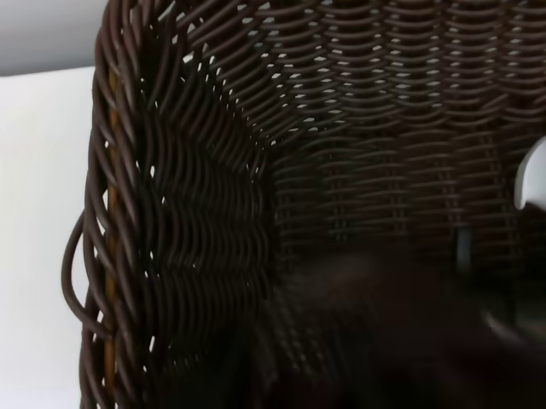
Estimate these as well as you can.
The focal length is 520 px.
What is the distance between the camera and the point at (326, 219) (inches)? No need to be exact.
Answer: ~9 inches.
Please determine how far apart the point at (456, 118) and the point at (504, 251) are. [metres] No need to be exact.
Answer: ~0.06 metres.
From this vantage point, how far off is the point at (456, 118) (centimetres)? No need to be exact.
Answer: ~22 centimetres.
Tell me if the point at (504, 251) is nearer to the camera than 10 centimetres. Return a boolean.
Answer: False
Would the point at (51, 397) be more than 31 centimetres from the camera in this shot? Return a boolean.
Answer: False
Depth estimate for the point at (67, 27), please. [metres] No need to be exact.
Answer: ~0.26 metres.
